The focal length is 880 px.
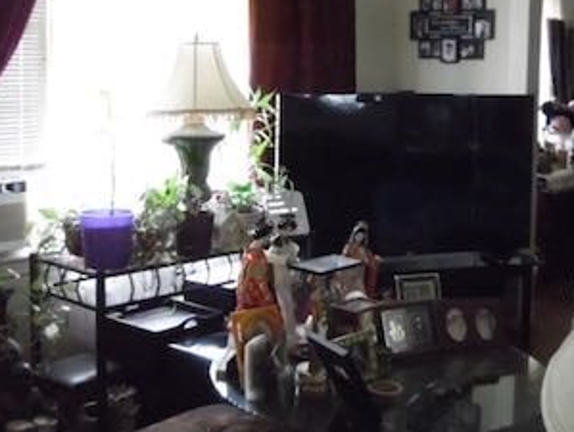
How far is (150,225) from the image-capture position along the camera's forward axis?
3473mm

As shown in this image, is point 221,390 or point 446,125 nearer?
point 221,390

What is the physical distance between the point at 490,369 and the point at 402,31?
10.3 ft

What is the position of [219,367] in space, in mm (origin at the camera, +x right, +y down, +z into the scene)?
(-202, 454, 2722)

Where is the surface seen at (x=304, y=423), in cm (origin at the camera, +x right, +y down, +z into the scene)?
(5, 55, 240)

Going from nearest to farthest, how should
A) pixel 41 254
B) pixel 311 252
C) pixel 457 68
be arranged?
pixel 41 254, pixel 311 252, pixel 457 68

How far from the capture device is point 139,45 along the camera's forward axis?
4057mm

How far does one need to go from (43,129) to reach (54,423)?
47.2 inches

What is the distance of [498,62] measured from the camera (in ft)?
16.5

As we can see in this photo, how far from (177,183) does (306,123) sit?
94cm

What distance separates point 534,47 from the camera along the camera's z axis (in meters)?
4.95

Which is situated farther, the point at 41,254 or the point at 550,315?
the point at 550,315

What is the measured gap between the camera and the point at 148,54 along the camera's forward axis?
4.10 metres

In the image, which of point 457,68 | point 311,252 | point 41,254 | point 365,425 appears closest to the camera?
point 365,425

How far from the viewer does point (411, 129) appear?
4411 millimetres

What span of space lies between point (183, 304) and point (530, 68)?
2499 millimetres

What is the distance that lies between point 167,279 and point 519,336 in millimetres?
1851

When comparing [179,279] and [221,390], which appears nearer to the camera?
[221,390]

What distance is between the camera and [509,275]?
4.58 meters

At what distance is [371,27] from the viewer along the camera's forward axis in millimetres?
5312

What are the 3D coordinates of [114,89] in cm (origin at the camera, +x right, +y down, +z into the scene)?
(-77, -56, 388)

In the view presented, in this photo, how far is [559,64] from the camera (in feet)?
22.5

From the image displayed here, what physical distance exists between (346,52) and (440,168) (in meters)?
0.99
